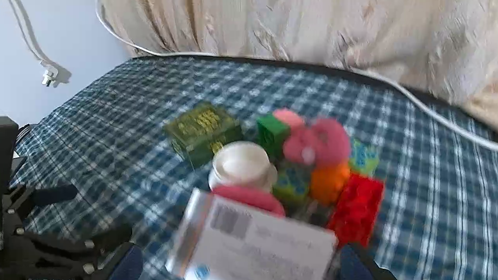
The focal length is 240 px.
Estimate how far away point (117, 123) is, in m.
0.353
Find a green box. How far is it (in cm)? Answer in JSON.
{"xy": [201, 131], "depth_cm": 24.6}
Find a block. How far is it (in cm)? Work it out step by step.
Position in the image: (272, 131)
Edge pixels: (272, 115), (276, 161)
Apparent span = √((276 − 272)² + (161 − 115)²) = 46 px
Actual span ≈ 4.8 cm
Depth = focal length × actual span / apparent span = 240 × 4.8 / 46 = 25.0 cm
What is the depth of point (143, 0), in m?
0.423
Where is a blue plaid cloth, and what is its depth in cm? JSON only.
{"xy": [439, 178], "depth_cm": 19.7}
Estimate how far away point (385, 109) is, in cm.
29.1
